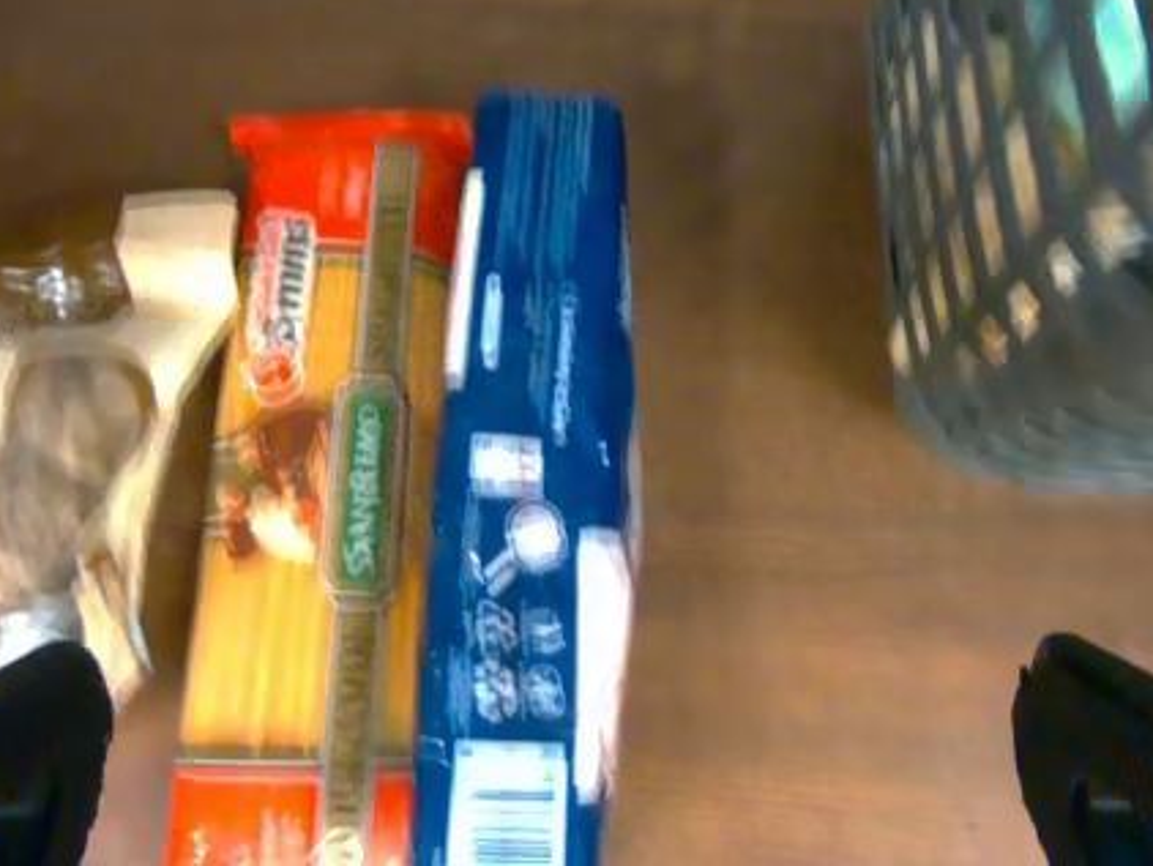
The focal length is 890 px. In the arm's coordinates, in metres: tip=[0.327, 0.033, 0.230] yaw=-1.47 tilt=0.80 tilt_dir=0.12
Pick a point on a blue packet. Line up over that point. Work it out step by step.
Blue packet: pixel (534, 487)
Spot straight below the gripper: (599, 691)
Offset right in the image ≈ -0.020 m
Offset up in the image ≈ 0.059 m
Image right, in the arm's axes = (cos(yaw), sin(yaw)) = (cos(-1.47), sin(-1.47)) = (0.101, -0.995)
Image up, in the arm's axes = (-sin(yaw), cos(yaw)) = (0.995, 0.101)
Move = offset right * image right + offset up * image up = -0.020 * (0.101, -0.995) + 0.059 * (0.995, 0.101) = (0.057, 0.026) m
New position = tip + move = (0.327, 0.033) + (0.057, 0.026) = (0.384, 0.059) m
Distance to move = sqrt(0.057^2 + 0.026^2) = 0.063 m
Lined up before moving (within 0.02 m)? 0.063 >= 0.02, so no
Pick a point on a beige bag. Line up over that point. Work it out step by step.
Beige bag: pixel (15, 419)
Spot straight below the gripper: (599, 691)
Offset right in the image ≈ -0.208 m
Offset up in the image ≈ 0.089 m
Image right, in the arm's axes = (cos(yaw), sin(yaw)) = (cos(-1.47), sin(-1.47)) = (0.101, -0.995)
Image up, in the arm's axes = (-sin(yaw), cos(yaw)) = (0.995, 0.101)
Move = offset right * image right + offset up * image up = -0.208 * (0.101, -0.995) + 0.089 * (0.995, 0.101) = (0.068, 0.216) m
New position = tip + move = (0.327, 0.033) + (0.068, 0.216) = (0.395, 0.249) m
Distance to move = sqrt(0.068^2 + 0.216^2) = 0.226 m
Lined up before moving (within 0.02 m)? 0.226 >= 0.02, so no
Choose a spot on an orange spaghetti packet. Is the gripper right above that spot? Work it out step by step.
Orange spaghetti packet: pixel (329, 487)
Spot straight below the gripper: (599, 691)
Offset right in the image ≈ -0.095 m
Offset up in the image ≈ 0.067 m
Image right, in the arm's axes = (cos(yaw), sin(yaw)) = (cos(-1.47), sin(-1.47)) = (0.101, -0.995)
Image up, in the arm's axes = (-sin(yaw), cos(yaw)) = (0.995, 0.101)
Move = offset right * image right + offset up * image up = -0.095 * (0.101, -0.995) + 0.067 * (0.995, 0.101) = (0.057, 0.101) m
New position = tip + move = (0.327, 0.033) + (0.057, 0.101) = (0.384, 0.134) m
Distance to move = sqrt(0.057^2 + 0.101^2) = 0.116 m
Lined up (within 0.02 m)? 0.116 >= 0.02, so no
